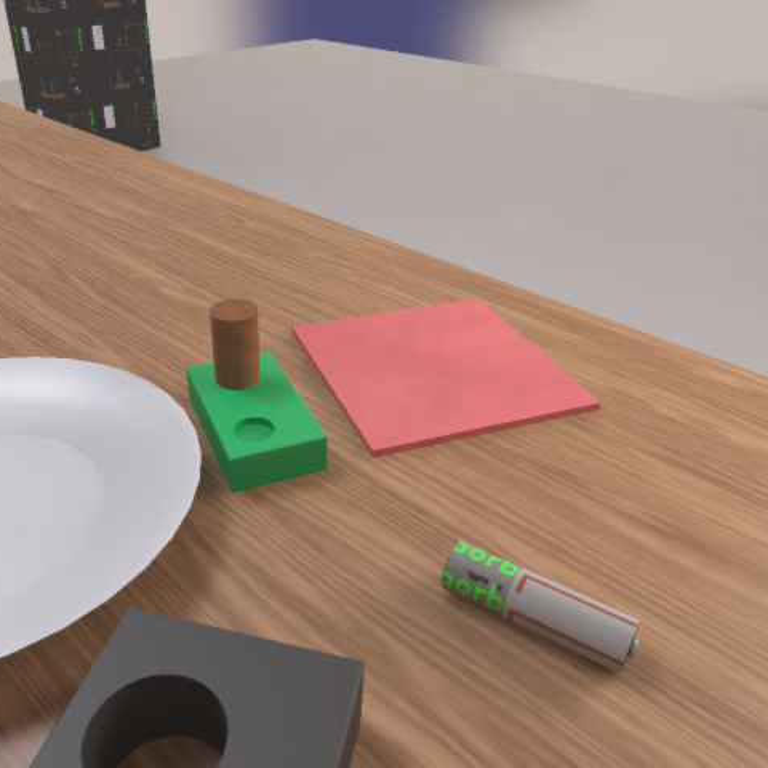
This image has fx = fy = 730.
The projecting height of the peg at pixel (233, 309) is 2.9 cm.
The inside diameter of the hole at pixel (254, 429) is 1.4 cm.
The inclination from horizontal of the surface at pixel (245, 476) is 90 degrees.
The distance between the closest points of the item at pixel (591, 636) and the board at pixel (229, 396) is 5.9 cm.
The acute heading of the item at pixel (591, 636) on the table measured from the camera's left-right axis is 30 degrees.
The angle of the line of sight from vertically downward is 57 degrees.
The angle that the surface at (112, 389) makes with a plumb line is 67 degrees.
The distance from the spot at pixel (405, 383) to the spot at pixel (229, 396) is 7.4 cm.
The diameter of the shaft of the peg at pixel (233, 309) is 1.7 cm.
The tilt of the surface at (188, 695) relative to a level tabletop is 90 degrees.
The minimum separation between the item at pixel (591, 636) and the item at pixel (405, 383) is 5.6 cm.
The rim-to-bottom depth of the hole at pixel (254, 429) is 0.3 cm.
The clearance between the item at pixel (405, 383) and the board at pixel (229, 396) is 1.8 cm.
